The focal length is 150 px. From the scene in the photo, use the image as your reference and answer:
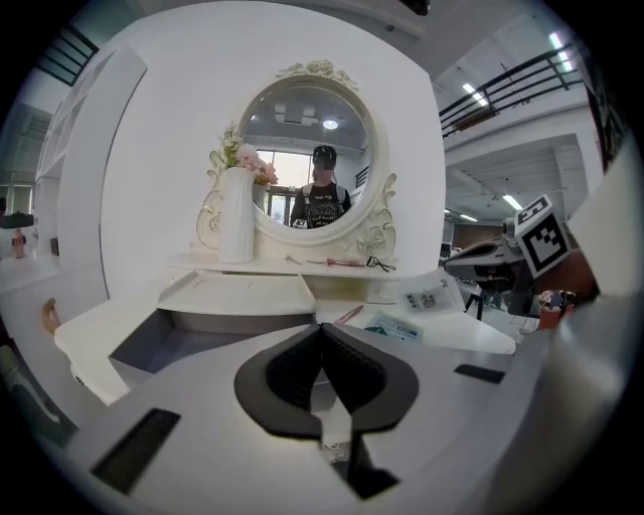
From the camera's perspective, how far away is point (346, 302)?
1.321ft

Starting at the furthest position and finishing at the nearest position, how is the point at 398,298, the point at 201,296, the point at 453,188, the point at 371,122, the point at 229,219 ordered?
the point at 453,188 > the point at 371,122 > the point at 229,219 > the point at 398,298 > the point at 201,296

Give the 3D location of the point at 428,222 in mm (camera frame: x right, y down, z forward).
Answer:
(453, -131, 556)

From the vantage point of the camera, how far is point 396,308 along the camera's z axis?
37.9 cm

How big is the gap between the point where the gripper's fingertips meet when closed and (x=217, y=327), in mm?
206

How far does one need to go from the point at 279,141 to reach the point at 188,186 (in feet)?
1.091

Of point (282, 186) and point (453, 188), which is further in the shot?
point (453, 188)

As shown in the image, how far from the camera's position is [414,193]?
1.692ft

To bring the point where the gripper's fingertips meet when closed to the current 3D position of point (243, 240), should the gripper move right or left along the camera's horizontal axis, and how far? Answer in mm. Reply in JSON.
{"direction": "left", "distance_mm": 201}

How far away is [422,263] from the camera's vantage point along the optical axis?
57.8 centimetres

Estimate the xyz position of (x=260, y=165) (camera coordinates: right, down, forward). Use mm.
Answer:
(-159, -231, 347)

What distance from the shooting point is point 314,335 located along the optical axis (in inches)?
3.67

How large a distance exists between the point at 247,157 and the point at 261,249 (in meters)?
0.257

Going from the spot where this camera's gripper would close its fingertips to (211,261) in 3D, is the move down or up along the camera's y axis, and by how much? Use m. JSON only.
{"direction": "up", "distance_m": 0.034}

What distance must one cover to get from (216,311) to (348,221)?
407mm

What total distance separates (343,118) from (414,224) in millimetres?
483

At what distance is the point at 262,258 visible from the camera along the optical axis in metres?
0.440

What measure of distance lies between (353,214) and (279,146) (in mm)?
342

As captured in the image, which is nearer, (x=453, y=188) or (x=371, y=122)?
(x=371, y=122)

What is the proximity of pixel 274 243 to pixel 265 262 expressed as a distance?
0.225 ft

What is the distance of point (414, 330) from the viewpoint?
276mm

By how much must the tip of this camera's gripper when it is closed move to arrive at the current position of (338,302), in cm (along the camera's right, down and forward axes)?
(4.0, 8.0, 29.2)

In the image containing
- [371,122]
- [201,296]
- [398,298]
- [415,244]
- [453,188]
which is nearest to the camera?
[201,296]

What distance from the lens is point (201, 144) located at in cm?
35.0

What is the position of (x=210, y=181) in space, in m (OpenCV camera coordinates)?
(-0.335, -0.220, 0.376)

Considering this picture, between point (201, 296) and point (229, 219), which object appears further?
point (229, 219)

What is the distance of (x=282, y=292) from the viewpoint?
0.864 feet
